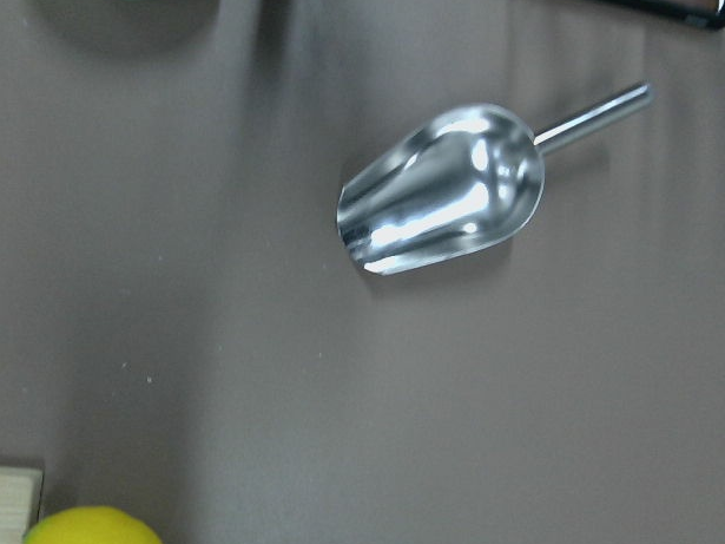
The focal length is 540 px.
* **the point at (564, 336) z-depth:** 422mm
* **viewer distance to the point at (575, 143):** 436mm
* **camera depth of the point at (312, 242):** 397mm
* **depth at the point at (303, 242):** 396mm
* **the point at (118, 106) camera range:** 382mm
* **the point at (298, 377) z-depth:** 388mm
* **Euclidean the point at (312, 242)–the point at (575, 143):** 225mm
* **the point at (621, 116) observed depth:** 388mm
